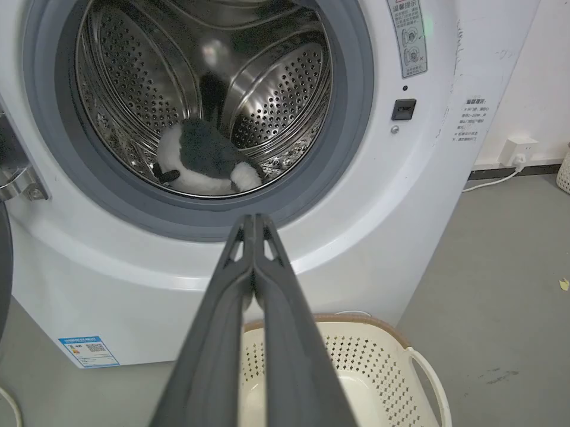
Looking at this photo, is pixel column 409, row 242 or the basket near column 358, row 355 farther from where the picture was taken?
The basket near column 358, row 355, I'd say.
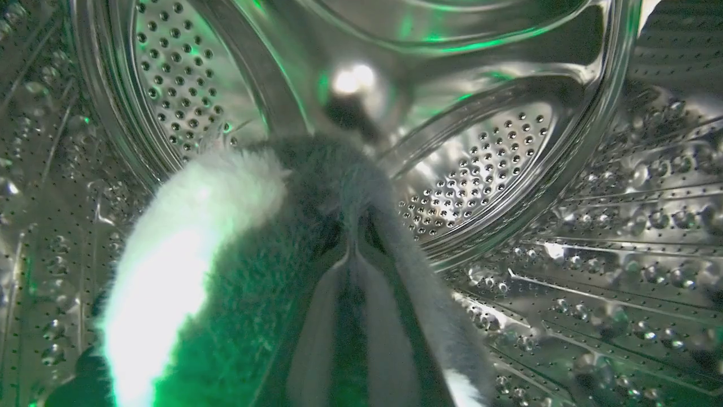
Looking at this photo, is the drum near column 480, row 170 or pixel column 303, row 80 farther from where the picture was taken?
The drum near column 480, row 170, I'd say.
